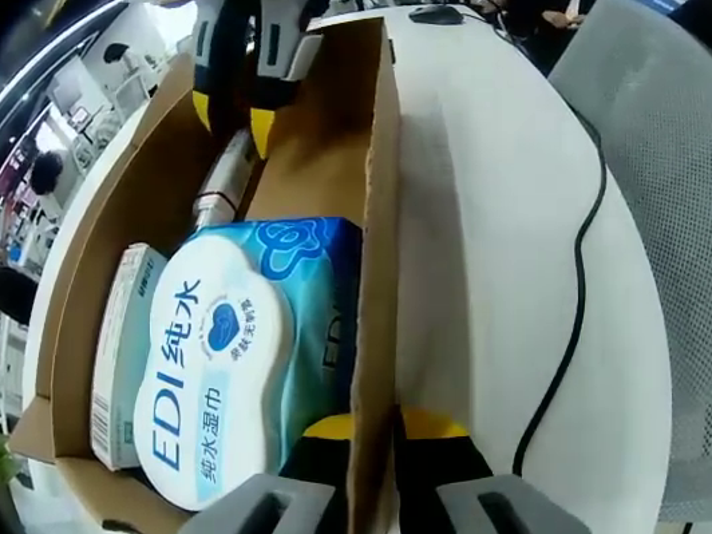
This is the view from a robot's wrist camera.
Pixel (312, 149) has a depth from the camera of 8 in.
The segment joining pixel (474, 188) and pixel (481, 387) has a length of 5 in.
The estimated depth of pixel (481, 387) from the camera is 4 in.
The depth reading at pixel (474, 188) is 6 in.
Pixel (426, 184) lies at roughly 7 in from the camera.
